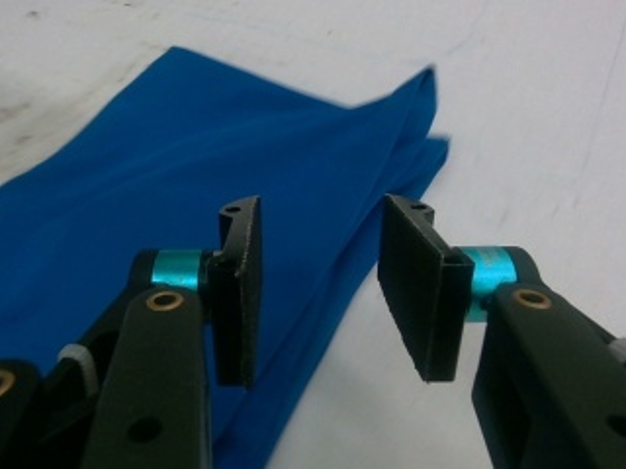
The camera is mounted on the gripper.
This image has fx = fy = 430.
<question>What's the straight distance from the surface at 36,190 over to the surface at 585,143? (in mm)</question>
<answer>Approximately 257 millimeters.</answer>
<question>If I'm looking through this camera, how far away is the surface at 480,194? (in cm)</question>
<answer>Looks like 18.5 centimeters.</answer>
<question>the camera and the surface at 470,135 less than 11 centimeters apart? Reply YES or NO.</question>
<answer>NO.</answer>
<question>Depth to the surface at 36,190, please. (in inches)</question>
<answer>I'd estimate 7.8 inches.</answer>
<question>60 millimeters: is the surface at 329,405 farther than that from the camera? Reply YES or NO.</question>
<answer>YES.</answer>
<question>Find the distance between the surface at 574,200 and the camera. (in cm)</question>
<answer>It's roughly 18.1 centimeters from the lens.</answer>
